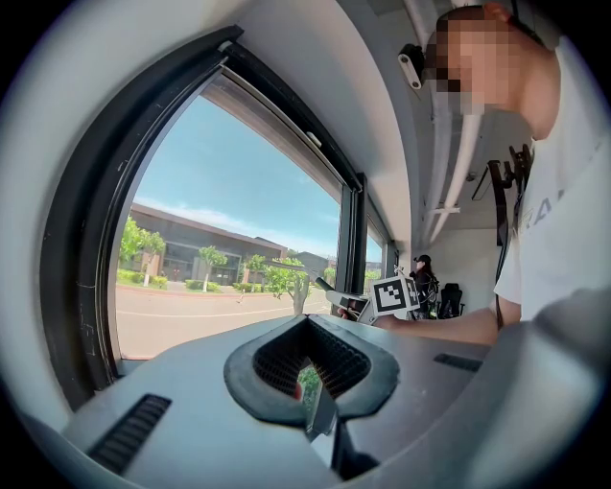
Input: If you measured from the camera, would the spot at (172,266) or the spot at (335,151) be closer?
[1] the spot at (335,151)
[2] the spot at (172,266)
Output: 2
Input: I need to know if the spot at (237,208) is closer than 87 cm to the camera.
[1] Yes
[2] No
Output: 1
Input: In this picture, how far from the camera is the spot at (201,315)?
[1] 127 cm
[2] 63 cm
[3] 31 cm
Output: 3
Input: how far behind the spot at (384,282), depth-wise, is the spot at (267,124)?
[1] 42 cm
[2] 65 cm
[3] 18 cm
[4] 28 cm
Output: 3
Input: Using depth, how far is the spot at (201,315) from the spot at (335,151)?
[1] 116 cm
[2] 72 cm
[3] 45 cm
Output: 2
